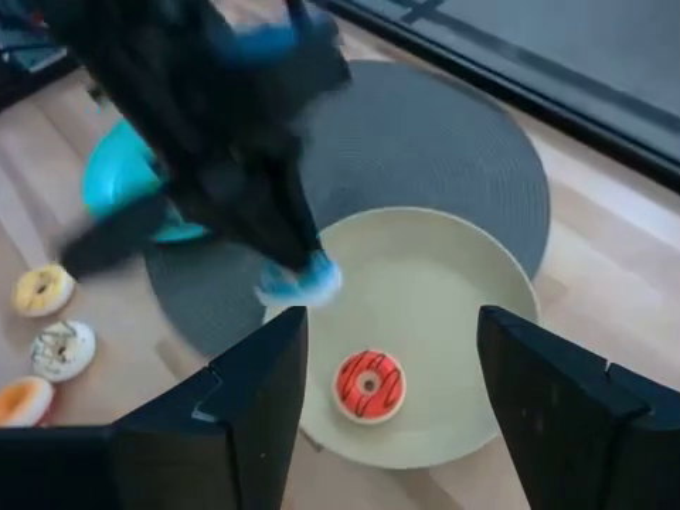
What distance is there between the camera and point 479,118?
1.502ft

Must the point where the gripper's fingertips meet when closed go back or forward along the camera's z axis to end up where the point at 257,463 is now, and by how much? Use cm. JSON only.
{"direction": "back", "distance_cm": 3.9}

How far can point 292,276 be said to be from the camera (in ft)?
0.911

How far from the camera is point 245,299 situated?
15.15 inches

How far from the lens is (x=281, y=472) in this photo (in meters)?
0.083

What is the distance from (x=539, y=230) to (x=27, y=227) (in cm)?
48.5

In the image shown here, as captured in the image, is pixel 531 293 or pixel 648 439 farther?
pixel 531 293

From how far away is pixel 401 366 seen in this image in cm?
33.2

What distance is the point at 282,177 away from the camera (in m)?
0.255

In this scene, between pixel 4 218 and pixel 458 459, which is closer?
pixel 458 459

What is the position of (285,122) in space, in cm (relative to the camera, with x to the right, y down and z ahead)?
(-2.4, -5.8, 20.5)

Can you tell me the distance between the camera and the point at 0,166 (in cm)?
52.3

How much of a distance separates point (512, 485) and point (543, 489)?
246 millimetres

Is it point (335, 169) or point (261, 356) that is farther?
point (335, 169)

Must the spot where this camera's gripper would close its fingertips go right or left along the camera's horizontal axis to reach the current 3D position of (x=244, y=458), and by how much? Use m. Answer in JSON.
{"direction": "left", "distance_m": 0.029}

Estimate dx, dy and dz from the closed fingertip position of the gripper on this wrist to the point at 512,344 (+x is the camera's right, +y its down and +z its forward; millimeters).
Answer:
(17, -2, -23)

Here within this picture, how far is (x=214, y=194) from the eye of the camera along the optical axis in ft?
0.748

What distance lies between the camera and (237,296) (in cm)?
38.8

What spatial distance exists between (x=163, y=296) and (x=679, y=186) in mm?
451

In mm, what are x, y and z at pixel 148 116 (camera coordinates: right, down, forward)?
(-89, -64, 216)

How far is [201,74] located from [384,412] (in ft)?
0.740

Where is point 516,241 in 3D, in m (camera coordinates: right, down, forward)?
(0.147, -0.011, 0.377)

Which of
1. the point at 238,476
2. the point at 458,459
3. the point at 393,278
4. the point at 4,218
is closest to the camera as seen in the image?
the point at 238,476

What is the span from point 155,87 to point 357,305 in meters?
0.215

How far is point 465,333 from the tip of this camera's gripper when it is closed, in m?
0.244

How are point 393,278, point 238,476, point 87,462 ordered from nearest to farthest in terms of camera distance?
point 87,462
point 238,476
point 393,278

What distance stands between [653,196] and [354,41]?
36.8 cm
